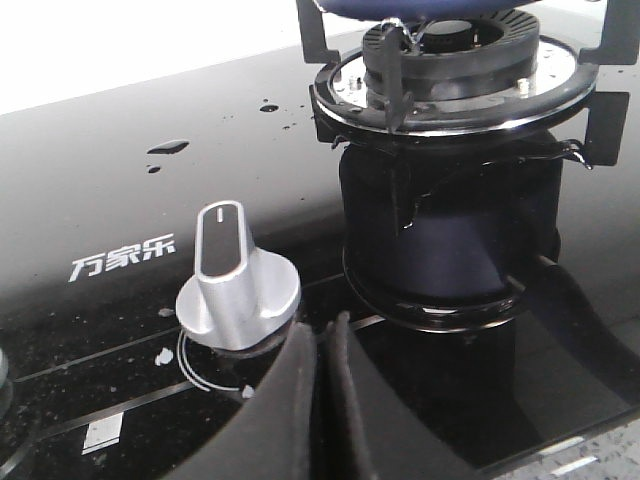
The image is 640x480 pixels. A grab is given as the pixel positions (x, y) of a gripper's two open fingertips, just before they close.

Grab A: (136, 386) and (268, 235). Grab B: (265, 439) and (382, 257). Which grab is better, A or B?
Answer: A

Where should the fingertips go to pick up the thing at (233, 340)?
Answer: [[150, 345], [329, 275]]

